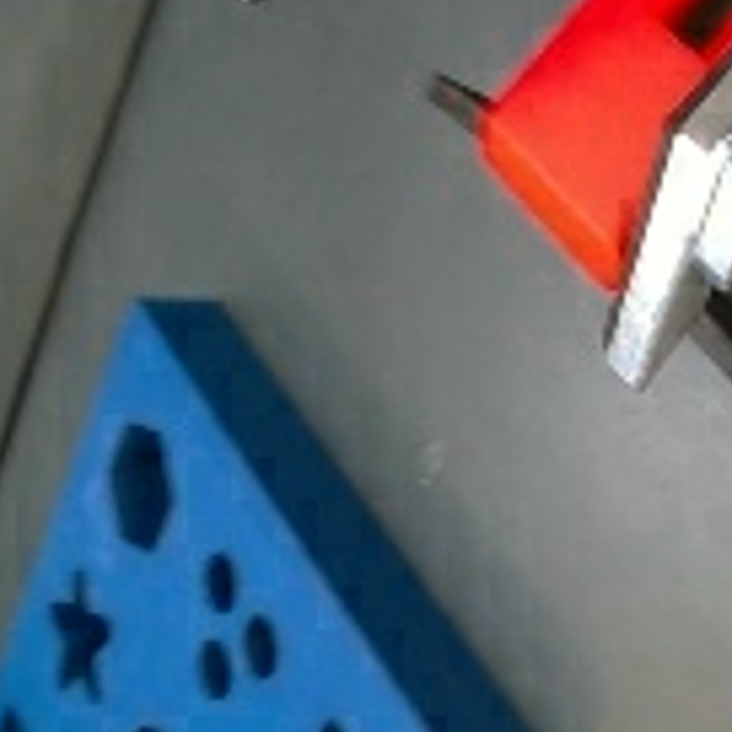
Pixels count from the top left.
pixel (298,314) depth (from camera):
37.9cm
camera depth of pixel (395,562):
34.4cm
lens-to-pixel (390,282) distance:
35.1cm
